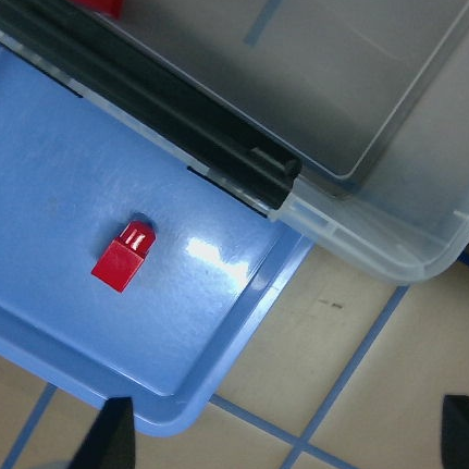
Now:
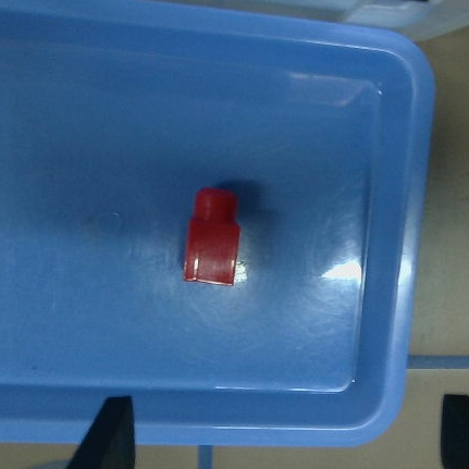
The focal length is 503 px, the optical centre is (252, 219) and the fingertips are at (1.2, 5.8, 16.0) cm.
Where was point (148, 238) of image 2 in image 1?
[86, 232]
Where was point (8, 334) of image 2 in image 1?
out of view
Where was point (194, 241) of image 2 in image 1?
[110, 253]
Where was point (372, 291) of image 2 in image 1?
[216, 342]
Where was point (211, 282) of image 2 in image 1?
[107, 284]
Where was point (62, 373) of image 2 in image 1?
out of view
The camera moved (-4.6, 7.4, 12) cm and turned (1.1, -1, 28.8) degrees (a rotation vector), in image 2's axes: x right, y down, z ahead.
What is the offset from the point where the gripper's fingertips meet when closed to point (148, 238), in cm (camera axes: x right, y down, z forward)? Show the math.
In image 1: (86, 232)
Lens distortion: small
Without the rotation = (86, 232) rotated by (-1.1, 1, -28.8) degrees = (124, 317)
Shift in y = 317 - 238 = 79 px
Pixels from centre = 317 - 219 = 98 px
Depth = (focal length * move down - pixels from centre * move ahead) / shift = (503 * 7.4 - 98 * 12) / 79 = (3722.2 - 1176) / 79 = 2546.2 / 79 = 32.2 cm
Right of the camera = (x - centre x) * depth / focal length = (148 - 252) * 32.2 / 503 = -6.7 cm
Down from the camera = (y - centre y) * depth / focal length = (238 - 219) * 32.2 / 503 = 1.2 cm
Offset = (right, down, depth) - fingertips = (-6.7, 1.2, 32.2) - (1.2, 5.8, 16.0) = (-7.9, -4.6, 16.2) cm
Between the fingers? no
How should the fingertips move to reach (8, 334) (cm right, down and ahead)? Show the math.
In image 1: out of view, so can't triangulate
Depth by eye ~ 32.3 cm
Right of the camera = (x - centre x) * depth / focal length = (8 - 252) * 32.3 / 503 = -15.7 cm
Down from the camera = (y - centre y) * depth / focal length = (334 - 219) * 32.3 / 503 = 7.4 cm
Offset = (right, down, depth) - fingertips = (-15.7, 7.4, 32.3) - (1.2, 5.8, 16.0) = (-16.9, 1.6, 16.3) cm
Between the fingers? no
